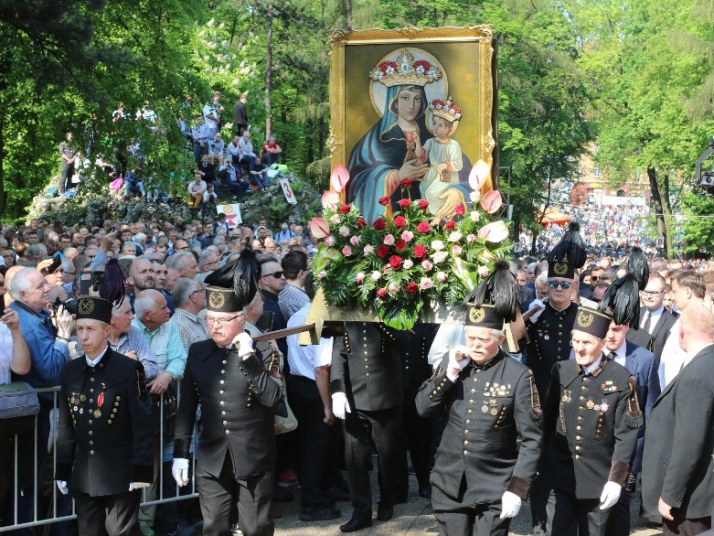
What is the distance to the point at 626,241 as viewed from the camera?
7514 centimetres

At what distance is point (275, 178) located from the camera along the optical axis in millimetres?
31936

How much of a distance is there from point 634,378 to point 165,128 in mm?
17791

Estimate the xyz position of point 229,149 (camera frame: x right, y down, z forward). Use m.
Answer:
(-3.67, -3.42, 30.32)

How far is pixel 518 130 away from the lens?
41215mm

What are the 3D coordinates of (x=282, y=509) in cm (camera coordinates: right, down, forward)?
(-64, 208, 902)

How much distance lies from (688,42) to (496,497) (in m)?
37.7

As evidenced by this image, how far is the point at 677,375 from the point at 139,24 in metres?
19.1

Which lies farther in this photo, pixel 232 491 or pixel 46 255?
pixel 46 255

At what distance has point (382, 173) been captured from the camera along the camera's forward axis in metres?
9.13

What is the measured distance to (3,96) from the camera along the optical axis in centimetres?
2300

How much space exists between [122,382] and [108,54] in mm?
12876

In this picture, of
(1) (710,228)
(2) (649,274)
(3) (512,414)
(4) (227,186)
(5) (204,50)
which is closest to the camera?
(3) (512,414)

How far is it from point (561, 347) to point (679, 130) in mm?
39546

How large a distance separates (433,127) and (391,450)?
277cm

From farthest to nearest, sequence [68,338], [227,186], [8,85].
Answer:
[227,186] → [8,85] → [68,338]

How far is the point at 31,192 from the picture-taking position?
1390 inches

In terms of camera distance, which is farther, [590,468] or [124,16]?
[124,16]

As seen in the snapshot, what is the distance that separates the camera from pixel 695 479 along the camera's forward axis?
599 centimetres

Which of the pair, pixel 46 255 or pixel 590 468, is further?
pixel 46 255

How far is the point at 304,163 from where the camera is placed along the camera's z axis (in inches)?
1887

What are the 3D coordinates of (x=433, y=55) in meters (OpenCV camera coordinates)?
(0.66, -1.83, 9.01)

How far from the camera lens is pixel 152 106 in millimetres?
22369
